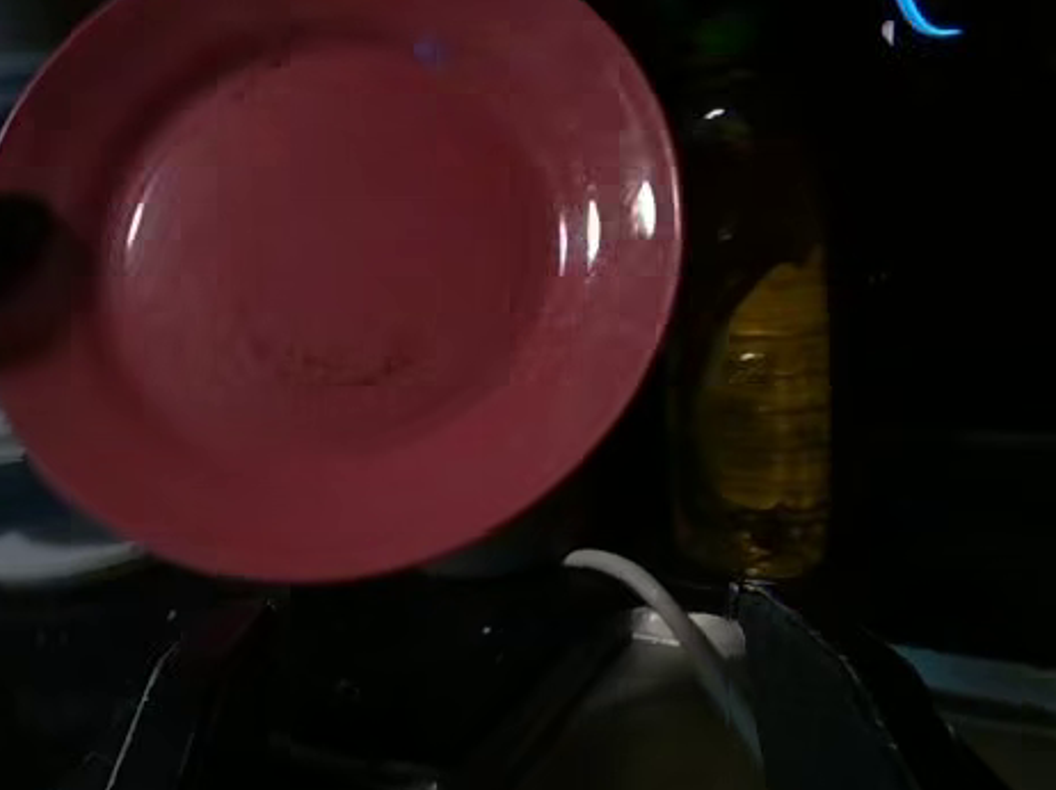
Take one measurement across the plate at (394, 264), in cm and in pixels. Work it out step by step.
True size: about 21.3 cm
Endpoints: (40, 264), (677, 264)
Apparent size = 677 - 40 = 637 px
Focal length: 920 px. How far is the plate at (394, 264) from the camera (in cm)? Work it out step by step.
Distance = focal length * true size / apparent size = 920 * 21.3 / 637 = 30.8 cm
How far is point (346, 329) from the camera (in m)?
0.310
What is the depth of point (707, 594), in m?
0.461
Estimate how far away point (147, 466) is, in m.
0.297
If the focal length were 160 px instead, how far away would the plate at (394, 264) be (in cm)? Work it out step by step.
Distance = focal length * true size / apparent size = 160 * 21.3 / 637 = 5.4 cm
